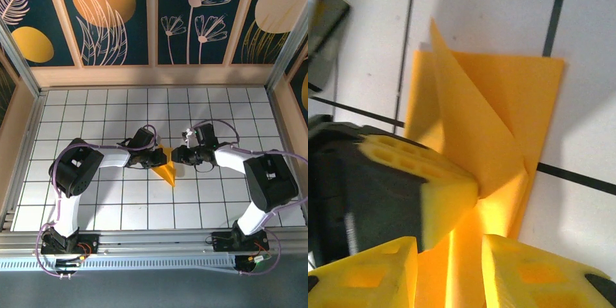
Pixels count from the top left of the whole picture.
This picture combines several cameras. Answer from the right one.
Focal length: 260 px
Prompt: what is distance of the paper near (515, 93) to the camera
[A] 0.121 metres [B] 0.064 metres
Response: [A]

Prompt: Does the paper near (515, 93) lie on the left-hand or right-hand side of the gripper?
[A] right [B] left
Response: [A]

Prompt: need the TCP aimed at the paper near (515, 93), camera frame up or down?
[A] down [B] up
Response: [B]

